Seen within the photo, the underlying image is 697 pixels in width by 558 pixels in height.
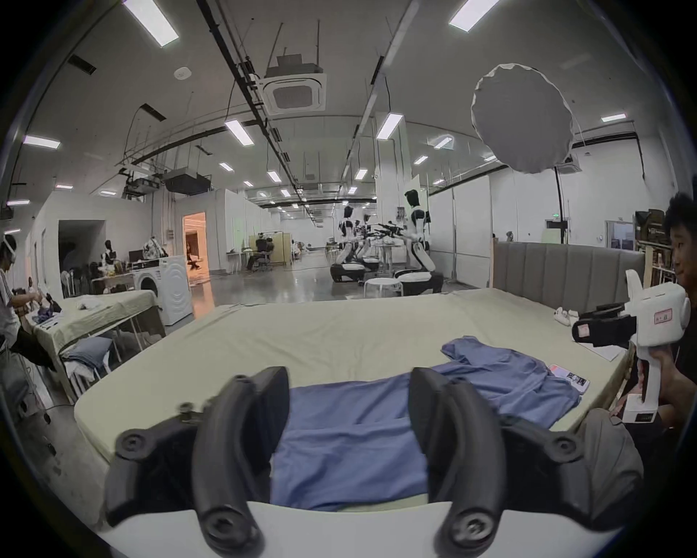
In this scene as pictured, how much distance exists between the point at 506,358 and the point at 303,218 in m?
8.371

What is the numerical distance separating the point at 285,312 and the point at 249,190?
8553 mm

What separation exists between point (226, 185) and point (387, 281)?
8523 millimetres

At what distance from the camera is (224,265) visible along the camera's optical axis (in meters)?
6.507

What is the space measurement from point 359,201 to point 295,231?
290.7cm

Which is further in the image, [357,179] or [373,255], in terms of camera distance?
[357,179]

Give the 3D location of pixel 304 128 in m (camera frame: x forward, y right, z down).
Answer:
(5.991, -1.606, -5.410)

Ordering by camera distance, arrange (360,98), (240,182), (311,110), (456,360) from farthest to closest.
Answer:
(240,182), (360,98), (311,110), (456,360)

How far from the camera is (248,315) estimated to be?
101.7 cm

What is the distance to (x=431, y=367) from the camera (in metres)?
0.501

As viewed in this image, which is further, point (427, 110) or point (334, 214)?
point (334, 214)

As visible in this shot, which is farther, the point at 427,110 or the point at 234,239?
the point at 234,239

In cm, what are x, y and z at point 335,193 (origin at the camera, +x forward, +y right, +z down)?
(850.5, -59.8, -376.6)

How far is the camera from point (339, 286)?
4075 millimetres

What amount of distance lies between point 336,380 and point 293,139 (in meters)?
8.488

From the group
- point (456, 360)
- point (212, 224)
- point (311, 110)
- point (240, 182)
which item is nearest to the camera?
point (456, 360)

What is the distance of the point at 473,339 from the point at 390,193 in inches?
250.38

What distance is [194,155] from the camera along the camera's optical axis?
545.0cm

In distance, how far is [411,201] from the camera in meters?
2.768

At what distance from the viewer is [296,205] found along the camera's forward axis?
7850mm

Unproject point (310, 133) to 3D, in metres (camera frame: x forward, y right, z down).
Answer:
(6.313, -1.405, -5.419)

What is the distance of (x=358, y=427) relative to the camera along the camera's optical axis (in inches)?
12.38

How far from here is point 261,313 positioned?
1.045 metres
